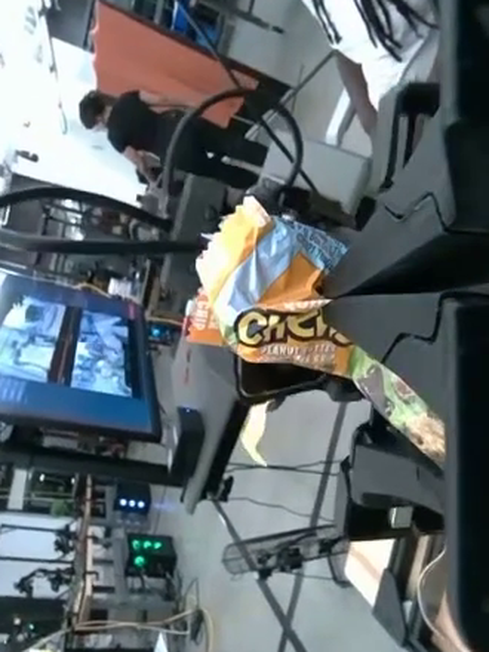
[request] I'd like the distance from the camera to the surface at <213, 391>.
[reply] 1.02 m
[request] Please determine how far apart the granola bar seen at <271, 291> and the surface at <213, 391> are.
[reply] 0.92 m
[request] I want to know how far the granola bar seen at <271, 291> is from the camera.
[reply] 0.11 m
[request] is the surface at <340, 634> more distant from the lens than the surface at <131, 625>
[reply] no
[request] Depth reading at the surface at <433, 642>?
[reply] 0.49 m
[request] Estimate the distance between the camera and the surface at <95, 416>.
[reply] 0.86 m
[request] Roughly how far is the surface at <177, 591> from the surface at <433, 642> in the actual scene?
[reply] 4.52 m
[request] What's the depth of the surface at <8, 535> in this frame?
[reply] 4.77 m
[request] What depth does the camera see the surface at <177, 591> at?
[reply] 4.37 m
